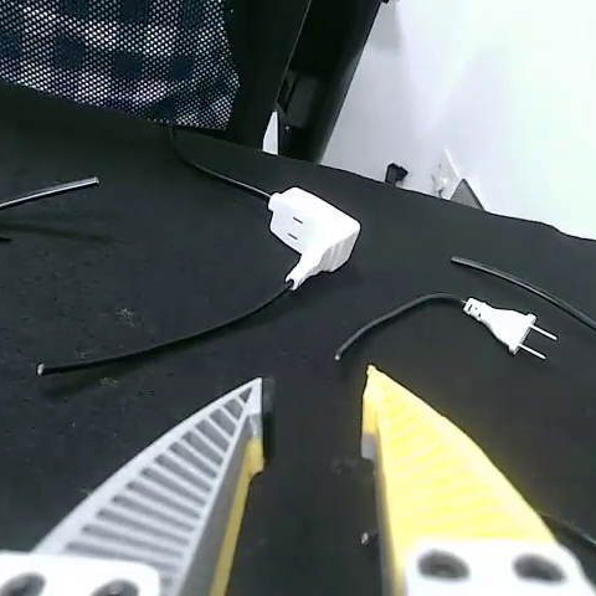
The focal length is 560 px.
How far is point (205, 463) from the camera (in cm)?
10.4
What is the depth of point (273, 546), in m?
0.190
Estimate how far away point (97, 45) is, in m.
0.411
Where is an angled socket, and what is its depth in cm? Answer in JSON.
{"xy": [313, 230], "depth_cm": 31.0}
